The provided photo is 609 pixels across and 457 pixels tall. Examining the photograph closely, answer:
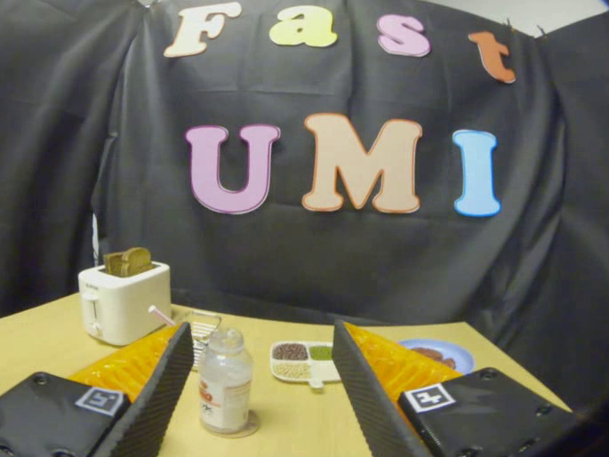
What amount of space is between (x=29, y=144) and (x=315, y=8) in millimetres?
1148

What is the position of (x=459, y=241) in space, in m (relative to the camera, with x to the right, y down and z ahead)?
(0.448, 0.048, 0.760)

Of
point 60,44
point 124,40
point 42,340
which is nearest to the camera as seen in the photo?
point 42,340

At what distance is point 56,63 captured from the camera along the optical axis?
1.802ft

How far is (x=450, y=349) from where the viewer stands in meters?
0.524

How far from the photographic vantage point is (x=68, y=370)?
331mm

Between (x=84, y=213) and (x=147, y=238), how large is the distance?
0.273 m

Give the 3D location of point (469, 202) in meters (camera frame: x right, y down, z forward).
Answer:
(0.488, -0.079, 0.757)

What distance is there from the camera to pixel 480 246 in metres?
0.739

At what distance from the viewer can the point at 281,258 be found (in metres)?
0.833

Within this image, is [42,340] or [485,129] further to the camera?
[485,129]

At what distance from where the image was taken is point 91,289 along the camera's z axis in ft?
1.437

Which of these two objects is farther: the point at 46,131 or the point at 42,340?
the point at 46,131

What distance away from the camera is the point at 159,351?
0.105 metres

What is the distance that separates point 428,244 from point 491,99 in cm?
61.4

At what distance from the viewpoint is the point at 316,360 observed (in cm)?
49.6

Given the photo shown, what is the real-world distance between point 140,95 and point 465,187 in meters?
1.156

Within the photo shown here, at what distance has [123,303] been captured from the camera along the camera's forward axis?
46.3cm

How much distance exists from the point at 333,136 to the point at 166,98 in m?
0.609

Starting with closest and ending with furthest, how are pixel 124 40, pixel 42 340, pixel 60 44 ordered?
pixel 42 340, pixel 60 44, pixel 124 40

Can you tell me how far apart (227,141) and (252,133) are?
8.7 cm

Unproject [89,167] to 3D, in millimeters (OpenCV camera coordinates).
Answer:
(-759, -241, 812)

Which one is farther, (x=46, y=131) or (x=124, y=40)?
(x=124, y=40)
